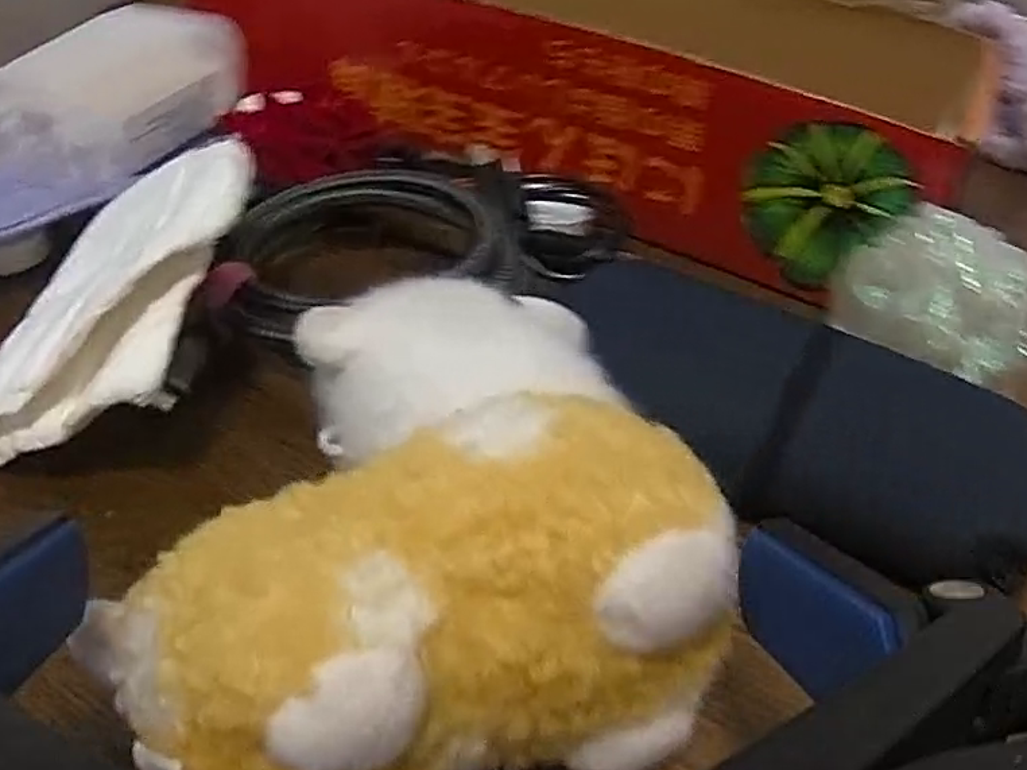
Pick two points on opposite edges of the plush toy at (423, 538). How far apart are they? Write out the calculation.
Physical size ≈ 8.6 cm
Opposite edges: (168, 552), (732, 522)
Size in pixels = √((732 - 168)² + (552 - 522)²) = 565 px
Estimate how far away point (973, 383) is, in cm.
23.4
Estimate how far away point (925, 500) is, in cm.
20.1
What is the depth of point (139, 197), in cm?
27.2
